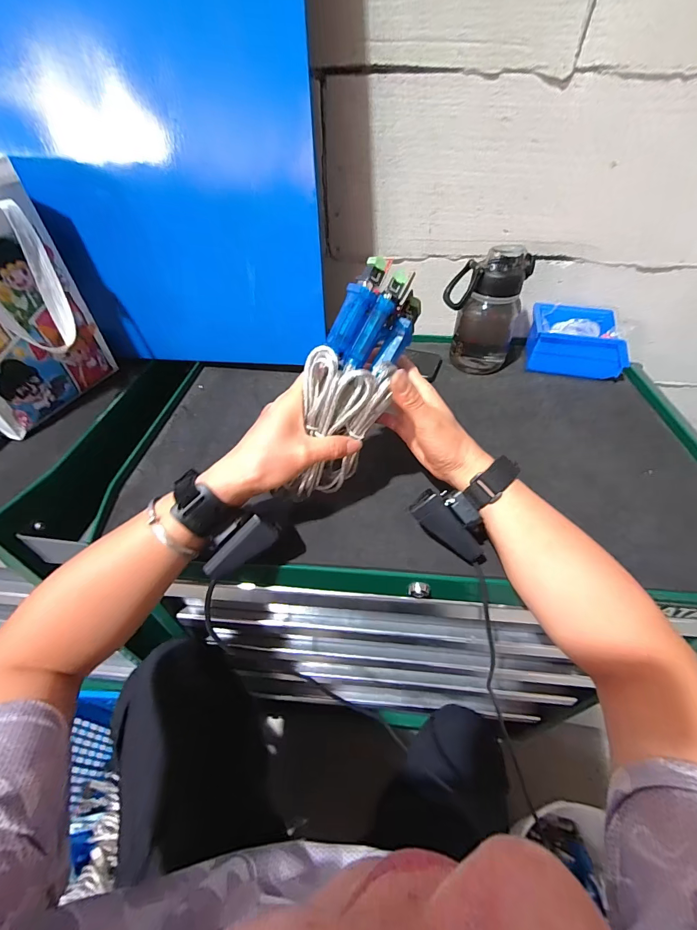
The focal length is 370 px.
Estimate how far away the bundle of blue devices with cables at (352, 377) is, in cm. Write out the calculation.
Endpoints: (387, 261), (301, 497)
True span: about 22.9 cm
Span in pixels = sqrt((387 - 301)^2 + (497 - 261)^2) = 251 px
Distance = focal length * true span / span in pixels = 370 * 22.9 / 251 = 33.8 cm
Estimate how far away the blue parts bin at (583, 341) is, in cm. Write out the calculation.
Endpoints: (525, 347), (628, 347)
True span: about 16.2 cm
Span in pixels = 628 - 525 = 103 px
Distance = focal length * true span / span in pixels = 370 * 16.2 / 103 = 58.2 cm
